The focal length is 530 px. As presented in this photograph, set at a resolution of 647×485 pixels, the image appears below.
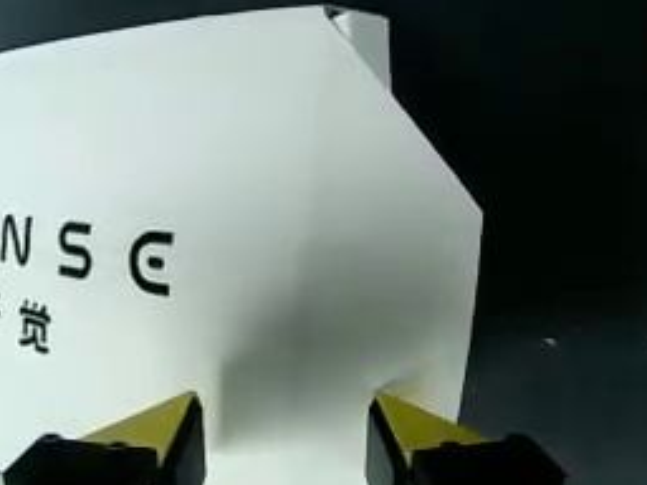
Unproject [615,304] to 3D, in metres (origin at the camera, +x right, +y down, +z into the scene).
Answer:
(0.092, 0.021, 0.149)

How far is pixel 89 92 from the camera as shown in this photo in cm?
13.7

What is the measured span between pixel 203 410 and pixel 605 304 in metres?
0.122

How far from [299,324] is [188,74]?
68mm

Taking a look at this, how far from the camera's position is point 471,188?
15.3 centimetres

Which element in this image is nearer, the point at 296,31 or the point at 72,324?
the point at 296,31

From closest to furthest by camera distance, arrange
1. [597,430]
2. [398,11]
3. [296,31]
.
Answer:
[296,31]
[398,11]
[597,430]

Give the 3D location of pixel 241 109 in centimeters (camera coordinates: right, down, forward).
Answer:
(-1.9, -3.1, 12.2)

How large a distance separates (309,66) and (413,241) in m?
0.047

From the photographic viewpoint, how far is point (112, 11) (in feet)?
0.560

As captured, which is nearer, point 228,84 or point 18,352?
point 228,84

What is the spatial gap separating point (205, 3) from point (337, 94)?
0.074m

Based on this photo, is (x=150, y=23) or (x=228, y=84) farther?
(x=150, y=23)

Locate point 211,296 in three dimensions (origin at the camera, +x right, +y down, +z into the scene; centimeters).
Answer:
(-2.8, 1.4, 13.0)

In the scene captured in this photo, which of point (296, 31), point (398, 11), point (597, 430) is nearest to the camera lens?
point (296, 31)

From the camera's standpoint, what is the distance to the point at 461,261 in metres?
0.127

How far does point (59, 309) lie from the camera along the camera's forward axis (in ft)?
0.486

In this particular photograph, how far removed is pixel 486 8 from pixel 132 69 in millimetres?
99

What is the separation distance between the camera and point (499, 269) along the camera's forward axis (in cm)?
15.9

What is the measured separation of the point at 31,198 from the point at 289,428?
0.345 feet

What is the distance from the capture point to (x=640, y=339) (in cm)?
15.0

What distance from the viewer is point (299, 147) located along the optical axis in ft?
0.393

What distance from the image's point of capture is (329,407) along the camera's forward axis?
0.409ft
